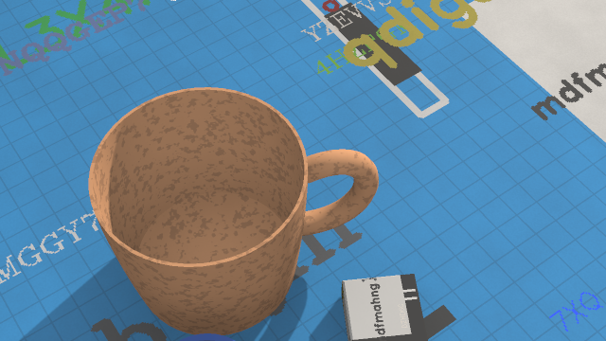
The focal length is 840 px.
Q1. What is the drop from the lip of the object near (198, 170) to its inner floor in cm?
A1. 6

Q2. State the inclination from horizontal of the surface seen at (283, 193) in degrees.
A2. 84

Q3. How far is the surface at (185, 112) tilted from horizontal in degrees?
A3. 88

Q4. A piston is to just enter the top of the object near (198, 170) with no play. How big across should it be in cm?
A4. 8

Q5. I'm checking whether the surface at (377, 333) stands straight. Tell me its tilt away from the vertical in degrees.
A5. 90

